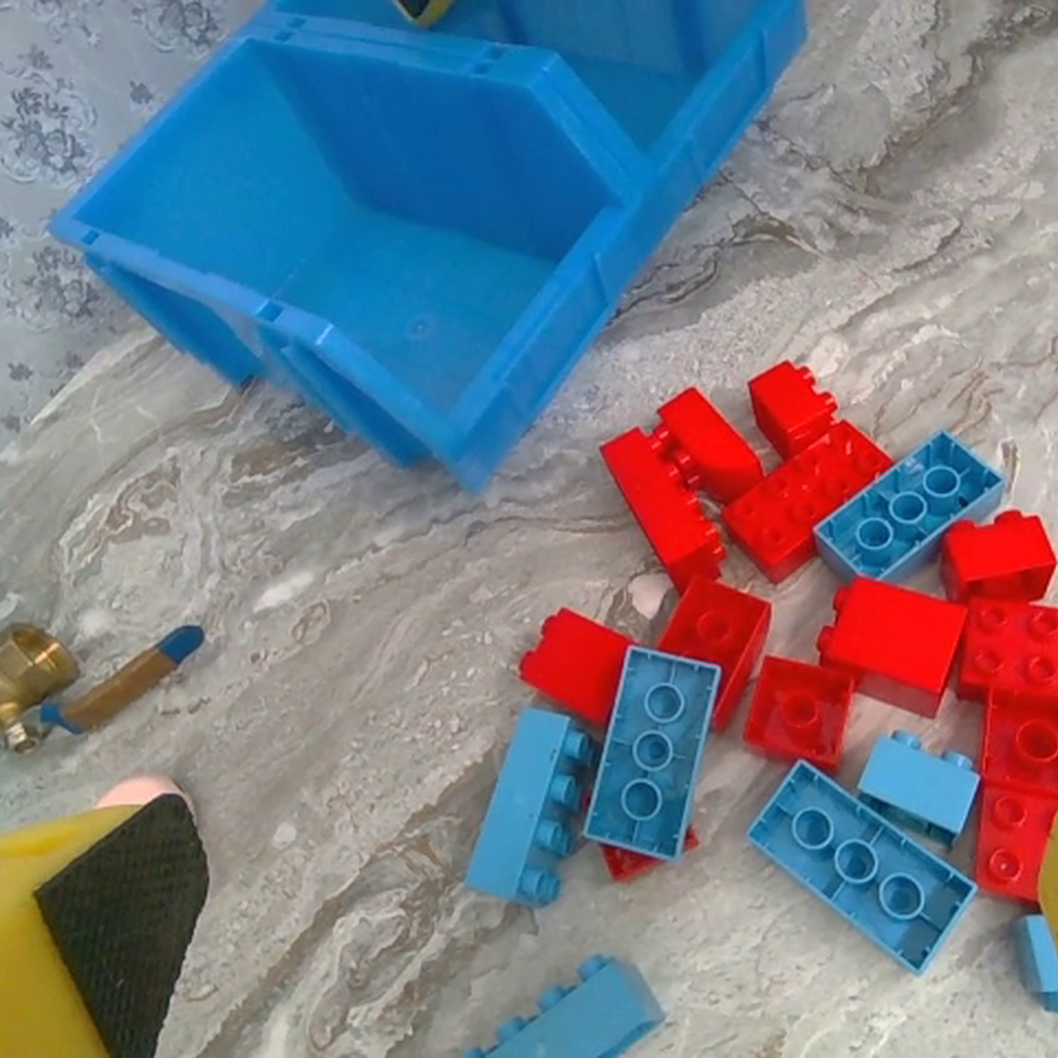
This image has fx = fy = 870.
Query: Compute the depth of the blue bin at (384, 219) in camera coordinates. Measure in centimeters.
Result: 51.4 centimeters
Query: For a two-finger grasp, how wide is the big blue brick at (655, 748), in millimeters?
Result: 32 millimeters
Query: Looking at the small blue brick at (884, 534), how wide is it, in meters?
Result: 0.035 meters
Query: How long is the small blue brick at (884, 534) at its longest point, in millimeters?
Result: 68 millimeters
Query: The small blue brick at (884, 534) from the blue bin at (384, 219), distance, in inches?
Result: 14.0 inches
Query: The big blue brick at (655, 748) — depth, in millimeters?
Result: 288 millimeters
